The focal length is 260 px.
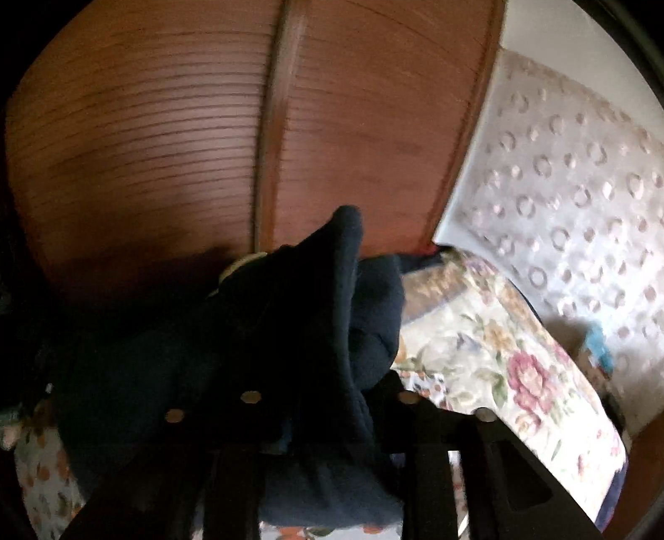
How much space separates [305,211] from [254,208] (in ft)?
0.494

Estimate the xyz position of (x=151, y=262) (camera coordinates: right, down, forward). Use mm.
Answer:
(-491, -27, 596)

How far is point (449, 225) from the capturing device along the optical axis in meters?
1.777

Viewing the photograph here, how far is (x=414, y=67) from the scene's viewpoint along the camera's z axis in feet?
1.926

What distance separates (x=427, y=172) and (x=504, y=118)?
3.231 feet

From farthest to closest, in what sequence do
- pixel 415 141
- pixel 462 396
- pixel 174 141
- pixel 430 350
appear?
pixel 415 141 > pixel 430 350 > pixel 462 396 > pixel 174 141

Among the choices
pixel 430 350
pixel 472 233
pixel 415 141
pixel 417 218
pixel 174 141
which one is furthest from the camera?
pixel 472 233

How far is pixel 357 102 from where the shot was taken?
1.981ft

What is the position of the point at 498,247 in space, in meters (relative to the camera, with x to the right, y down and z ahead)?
(1.086, -0.164, 1.470)

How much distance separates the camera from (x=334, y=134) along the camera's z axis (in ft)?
2.098

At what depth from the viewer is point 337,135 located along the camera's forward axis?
2.118 ft

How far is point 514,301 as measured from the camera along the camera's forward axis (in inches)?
35.62

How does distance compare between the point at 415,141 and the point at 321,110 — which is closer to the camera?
the point at 321,110

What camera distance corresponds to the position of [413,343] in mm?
645

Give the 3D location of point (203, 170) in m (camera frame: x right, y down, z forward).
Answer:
(-0.302, -0.240, 0.541)

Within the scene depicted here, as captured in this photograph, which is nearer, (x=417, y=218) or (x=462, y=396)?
(x=462, y=396)

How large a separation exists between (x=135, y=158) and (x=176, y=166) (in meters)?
0.108

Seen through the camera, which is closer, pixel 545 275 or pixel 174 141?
pixel 174 141

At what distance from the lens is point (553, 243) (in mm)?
1133

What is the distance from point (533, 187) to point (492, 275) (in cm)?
76.3

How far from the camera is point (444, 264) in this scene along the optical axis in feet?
3.102

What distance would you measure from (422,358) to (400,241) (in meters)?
0.598

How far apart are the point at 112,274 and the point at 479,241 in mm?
1934
